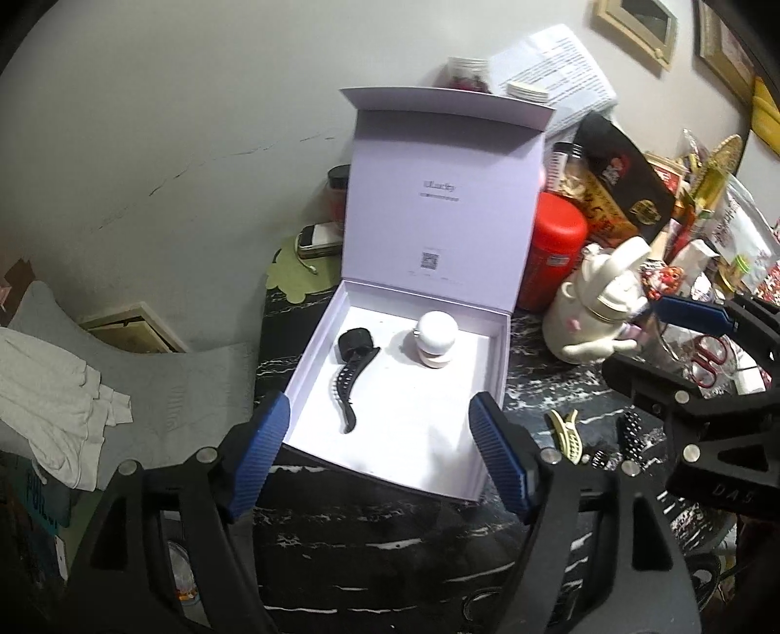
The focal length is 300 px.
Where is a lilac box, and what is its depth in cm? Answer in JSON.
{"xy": [445, 172], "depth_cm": 31.1}
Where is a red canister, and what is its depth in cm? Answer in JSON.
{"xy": [559, 236], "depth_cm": 30.4}
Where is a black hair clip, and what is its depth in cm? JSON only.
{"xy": [356, 344], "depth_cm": 36.1}
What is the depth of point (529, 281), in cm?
37.1
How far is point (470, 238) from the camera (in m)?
0.329
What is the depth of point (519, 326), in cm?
40.5
